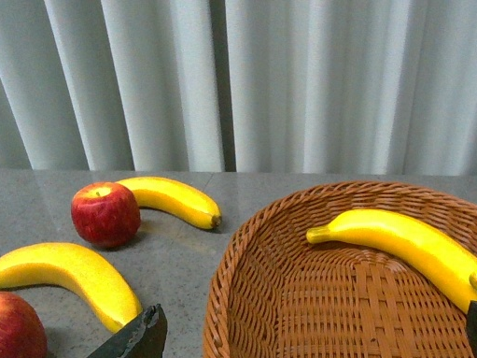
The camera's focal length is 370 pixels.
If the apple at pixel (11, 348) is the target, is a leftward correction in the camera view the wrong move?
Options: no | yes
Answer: no
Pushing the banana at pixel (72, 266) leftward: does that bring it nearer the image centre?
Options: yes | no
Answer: no
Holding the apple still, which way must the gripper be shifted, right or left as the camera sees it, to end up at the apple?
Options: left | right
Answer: left
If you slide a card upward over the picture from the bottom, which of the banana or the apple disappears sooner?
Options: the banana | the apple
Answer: the apple
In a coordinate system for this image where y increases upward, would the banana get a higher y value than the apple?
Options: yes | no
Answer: yes
